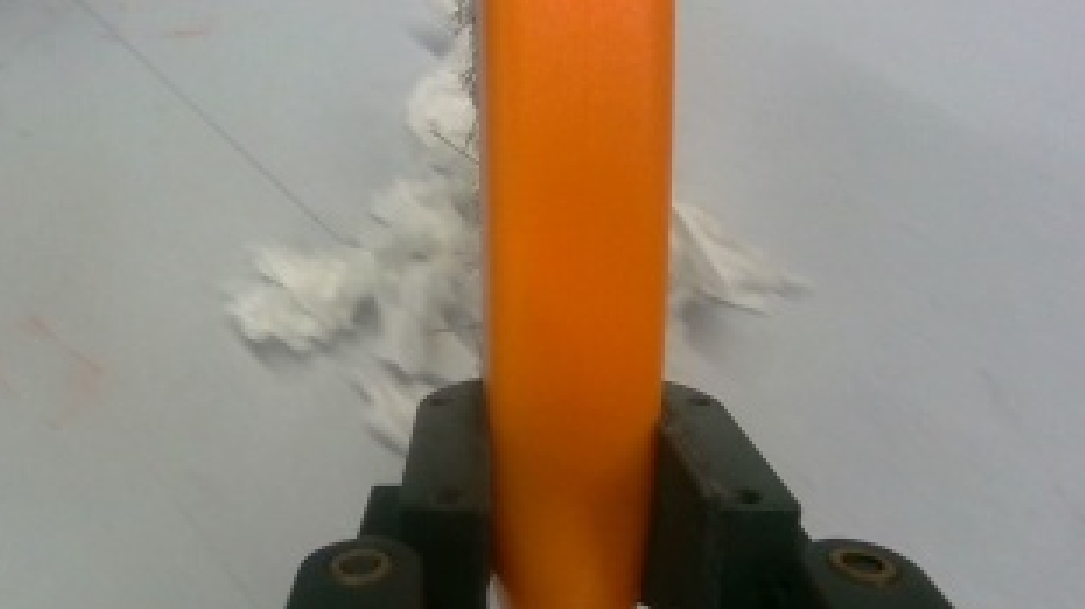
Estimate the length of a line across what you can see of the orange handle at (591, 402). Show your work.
Physical size ≈ 2.0 cm
Endpoints: (491, 402), (659, 402)
Size in the image = 659 - 491 = 168 px
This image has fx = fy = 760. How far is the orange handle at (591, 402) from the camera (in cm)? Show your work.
Distance = focal length × physical size / size in the image = 760 × 2.0 / 168 = 9.0 cm
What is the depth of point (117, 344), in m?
0.25
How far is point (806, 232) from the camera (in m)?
0.21
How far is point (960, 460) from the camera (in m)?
0.19
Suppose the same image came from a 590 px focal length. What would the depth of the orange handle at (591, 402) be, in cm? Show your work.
Distance = focal length × physical size / size in the image = 590 × 2.0 / 168 = 7.0 cm
